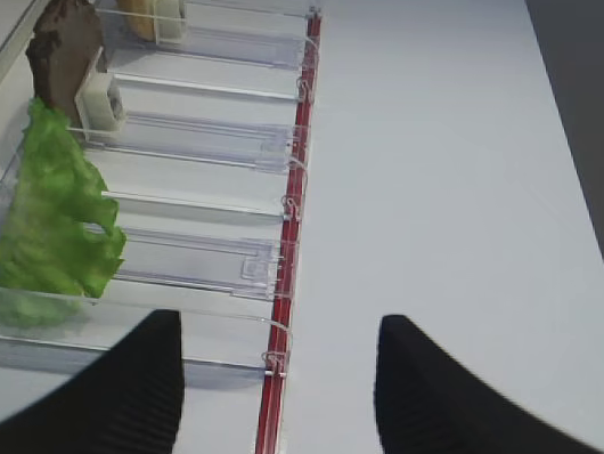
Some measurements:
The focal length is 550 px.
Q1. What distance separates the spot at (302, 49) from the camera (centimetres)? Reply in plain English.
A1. The spot at (302, 49) is at a depth of 47.1 centimetres.

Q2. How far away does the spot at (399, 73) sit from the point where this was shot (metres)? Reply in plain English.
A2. The range from the camera to the spot at (399, 73) is 0.462 metres.

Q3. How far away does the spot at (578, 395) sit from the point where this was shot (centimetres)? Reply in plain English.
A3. Along the camera's viewing axis, the spot at (578, 395) is 30.7 centimetres out.

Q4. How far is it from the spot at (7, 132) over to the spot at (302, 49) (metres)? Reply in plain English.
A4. The vector from the spot at (7, 132) to the spot at (302, 49) has a length of 0.238 metres.

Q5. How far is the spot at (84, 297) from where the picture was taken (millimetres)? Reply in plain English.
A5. The distance between the lens and the spot at (84, 297) is 283 millimetres.

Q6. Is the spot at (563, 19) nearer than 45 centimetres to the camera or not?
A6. Nope

